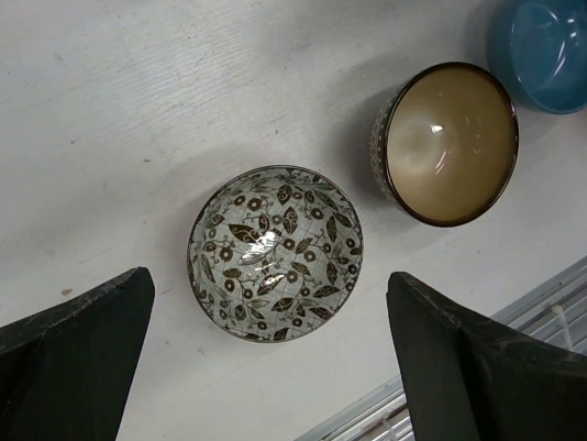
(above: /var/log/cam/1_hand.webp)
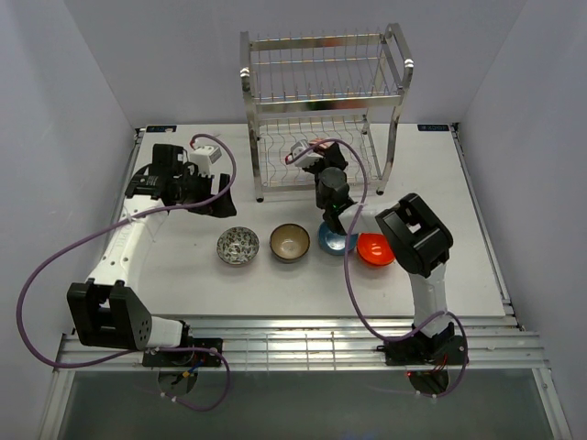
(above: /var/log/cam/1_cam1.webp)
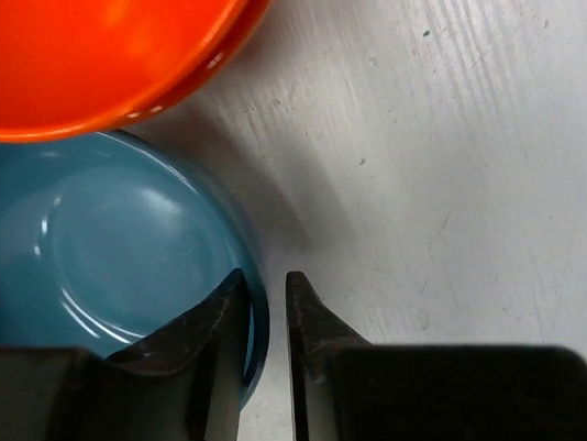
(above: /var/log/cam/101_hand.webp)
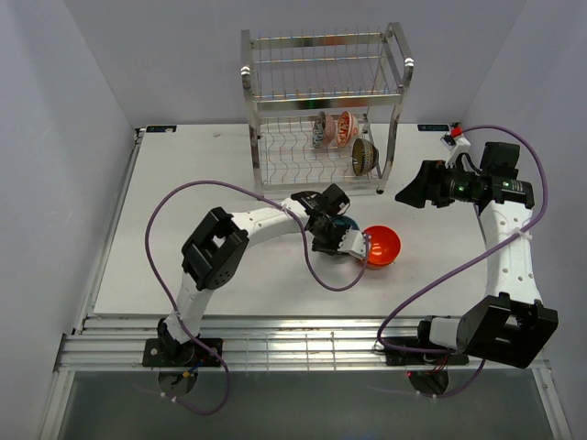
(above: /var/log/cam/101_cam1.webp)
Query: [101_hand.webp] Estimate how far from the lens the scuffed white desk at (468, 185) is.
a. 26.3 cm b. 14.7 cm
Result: b. 14.7 cm
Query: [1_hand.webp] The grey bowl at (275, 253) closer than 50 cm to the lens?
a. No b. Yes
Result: b. Yes
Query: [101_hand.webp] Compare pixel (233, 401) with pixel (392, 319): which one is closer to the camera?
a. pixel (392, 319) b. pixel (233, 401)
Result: b. pixel (233, 401)
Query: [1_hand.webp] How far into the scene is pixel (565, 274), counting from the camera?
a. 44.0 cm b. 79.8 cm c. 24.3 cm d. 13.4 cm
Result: a. 44.0 cm
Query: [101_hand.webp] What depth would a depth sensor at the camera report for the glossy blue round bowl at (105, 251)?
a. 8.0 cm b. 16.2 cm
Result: b. 16.2 cm
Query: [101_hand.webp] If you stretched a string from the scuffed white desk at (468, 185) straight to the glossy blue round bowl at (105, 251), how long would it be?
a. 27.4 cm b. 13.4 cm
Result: b. 13.4 cm
